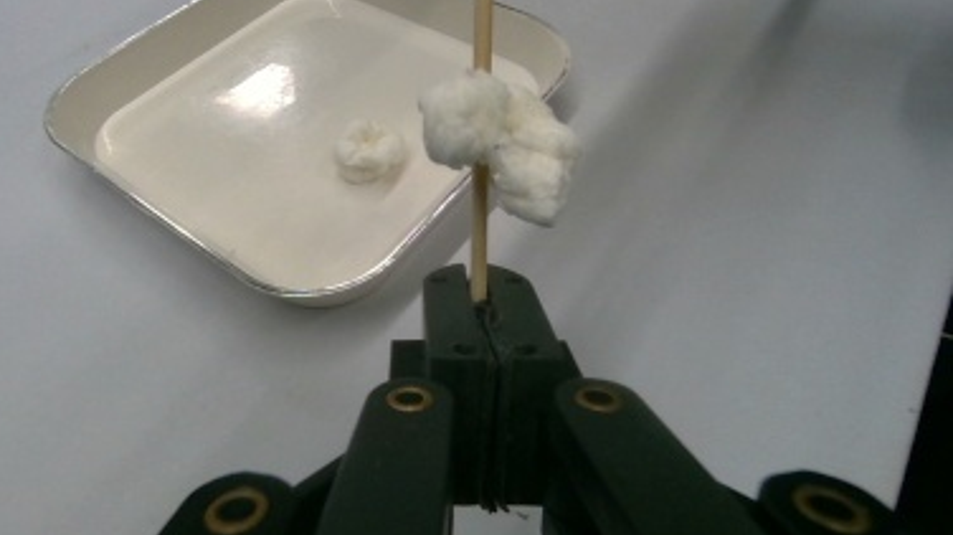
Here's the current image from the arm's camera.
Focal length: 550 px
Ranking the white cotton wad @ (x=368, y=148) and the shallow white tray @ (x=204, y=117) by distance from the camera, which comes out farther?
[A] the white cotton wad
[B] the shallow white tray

B

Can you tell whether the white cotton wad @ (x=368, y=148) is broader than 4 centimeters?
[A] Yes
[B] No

B

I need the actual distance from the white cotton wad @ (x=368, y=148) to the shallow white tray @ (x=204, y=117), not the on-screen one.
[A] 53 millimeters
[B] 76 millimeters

B

